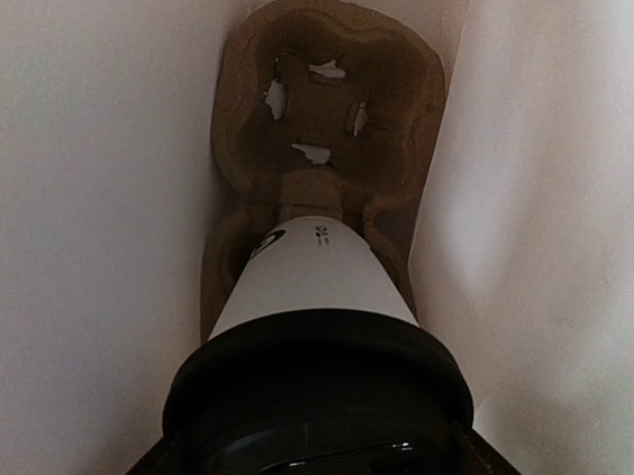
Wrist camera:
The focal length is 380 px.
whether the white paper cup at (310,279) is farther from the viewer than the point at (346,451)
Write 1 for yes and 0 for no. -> 1
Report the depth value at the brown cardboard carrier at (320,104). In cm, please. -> about 21.2 centimeters
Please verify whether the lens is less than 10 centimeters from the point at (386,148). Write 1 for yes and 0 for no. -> 0
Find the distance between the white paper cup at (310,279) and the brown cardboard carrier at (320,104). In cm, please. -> about 13.3 centimeters
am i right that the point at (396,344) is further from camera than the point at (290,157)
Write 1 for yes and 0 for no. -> 0
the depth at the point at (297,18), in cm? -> about 16.4 centimeters
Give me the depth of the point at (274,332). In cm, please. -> about 8.0 centimeters
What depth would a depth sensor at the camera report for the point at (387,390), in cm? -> about 7.6 centimeters
